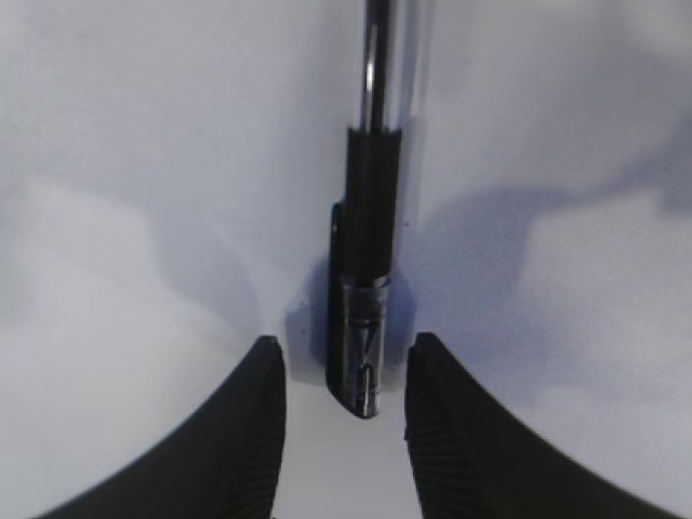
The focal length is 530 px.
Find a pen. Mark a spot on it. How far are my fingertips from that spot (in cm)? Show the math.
Where the fingertips would meet: at (343, 350), depth ≈ 12.1 cm
Pen: at (361, 245), depth ≈ 10.6 cm
Forward = object depth - fingertip depth = 10.6 - 12.1 = -1.5 cm
Right of the fingertips ≈ 0.4 cm
Down from the fingertips ≈ -2.4 cm
Straight-line distance = √(forward² + right² + down²) = √((-1.5)² + 0.4² + (-2.4)²) = 2.9 cm
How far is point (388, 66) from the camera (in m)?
0.098
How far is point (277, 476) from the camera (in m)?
0.109
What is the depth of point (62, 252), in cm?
11.9
